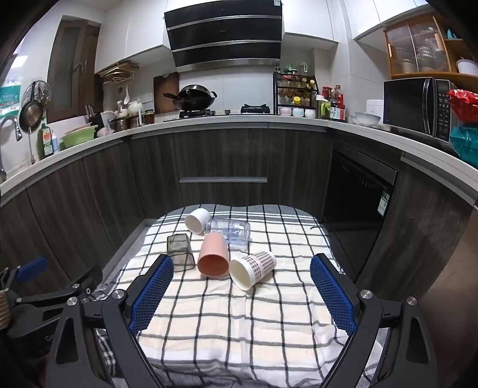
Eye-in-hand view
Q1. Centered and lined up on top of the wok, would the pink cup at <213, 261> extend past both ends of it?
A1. No

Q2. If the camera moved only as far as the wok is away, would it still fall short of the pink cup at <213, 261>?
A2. No

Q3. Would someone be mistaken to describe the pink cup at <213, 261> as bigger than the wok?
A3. Yes

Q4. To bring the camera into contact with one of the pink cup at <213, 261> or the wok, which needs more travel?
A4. The wok

